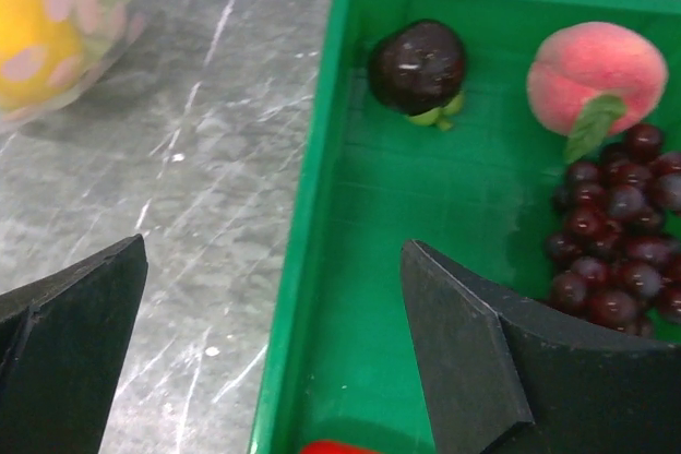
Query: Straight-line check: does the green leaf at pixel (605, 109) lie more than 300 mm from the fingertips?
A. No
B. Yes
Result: A. No
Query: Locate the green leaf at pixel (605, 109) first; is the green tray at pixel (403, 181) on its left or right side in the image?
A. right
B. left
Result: B. left
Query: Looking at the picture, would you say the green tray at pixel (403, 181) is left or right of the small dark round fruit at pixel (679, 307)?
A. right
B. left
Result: B. left
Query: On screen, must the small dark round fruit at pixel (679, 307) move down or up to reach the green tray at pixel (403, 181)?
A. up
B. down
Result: A. up
